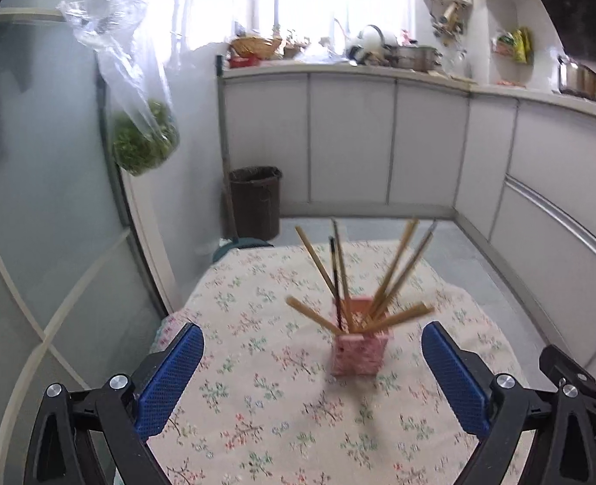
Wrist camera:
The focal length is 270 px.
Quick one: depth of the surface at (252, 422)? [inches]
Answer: The surface at (252, 422) sits about 11.6 in away.
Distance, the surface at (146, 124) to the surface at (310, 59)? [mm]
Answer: roughly 1072 mm
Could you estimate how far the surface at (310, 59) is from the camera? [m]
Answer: It's about 1.028 m away.
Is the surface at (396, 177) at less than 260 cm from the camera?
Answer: Yes
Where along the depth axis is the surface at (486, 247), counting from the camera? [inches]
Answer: Its depth is about 39.7 in.
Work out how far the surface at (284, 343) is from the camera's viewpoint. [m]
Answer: Estimated at 0.414 m.
